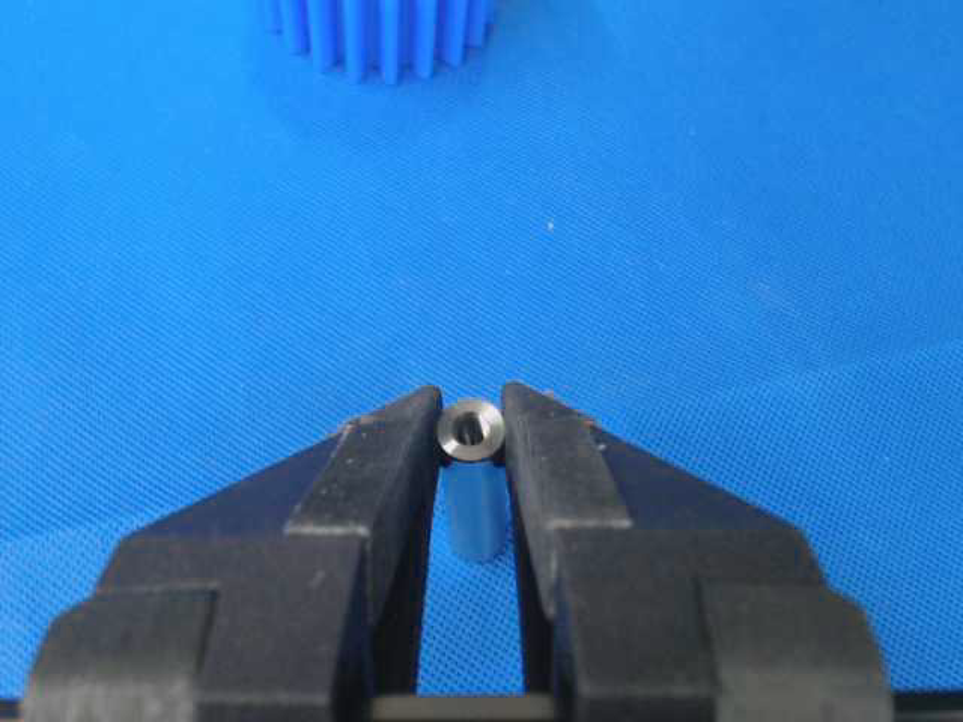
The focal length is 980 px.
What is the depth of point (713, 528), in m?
0.086
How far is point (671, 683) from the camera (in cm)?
6.9
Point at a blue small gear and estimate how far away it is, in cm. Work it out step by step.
Pixel: (388, 36)
Edges: (285, 42), (483, 42)
Span in pixels = 483 − 285 = 198 px
Actual span ≈ 5.2 cm
Distance = focal length × actual span ÷ span in pixels = 980 × 5.2 ÷ 198 = 25.7 cm
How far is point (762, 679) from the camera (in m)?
0.069
